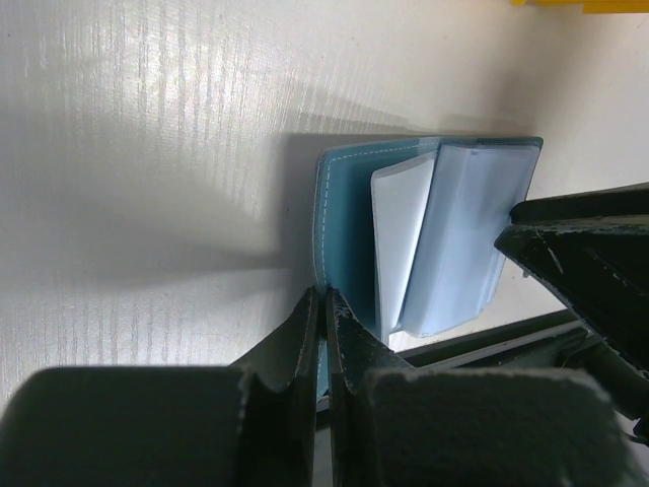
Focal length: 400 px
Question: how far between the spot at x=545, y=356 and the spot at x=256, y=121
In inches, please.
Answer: around 14.0 in

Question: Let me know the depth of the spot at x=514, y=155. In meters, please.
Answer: around 0.189 m

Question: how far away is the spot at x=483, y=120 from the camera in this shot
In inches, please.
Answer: around 7.2 in

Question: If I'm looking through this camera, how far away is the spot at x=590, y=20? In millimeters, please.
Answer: around 197 mm

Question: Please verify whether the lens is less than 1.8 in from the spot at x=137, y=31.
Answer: nope

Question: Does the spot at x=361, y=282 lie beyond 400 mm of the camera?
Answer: nope

